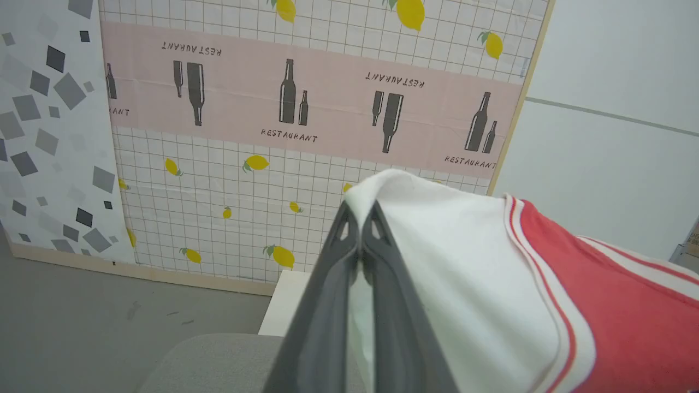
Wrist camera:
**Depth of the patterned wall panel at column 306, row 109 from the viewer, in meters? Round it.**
0.80 m

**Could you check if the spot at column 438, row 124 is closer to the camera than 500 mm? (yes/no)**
No

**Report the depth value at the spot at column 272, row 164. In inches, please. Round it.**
34 in

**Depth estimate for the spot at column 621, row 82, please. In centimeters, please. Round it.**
87 cm

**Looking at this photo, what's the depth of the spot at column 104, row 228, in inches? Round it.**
37 in

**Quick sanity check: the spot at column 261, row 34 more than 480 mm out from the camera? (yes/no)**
Yes

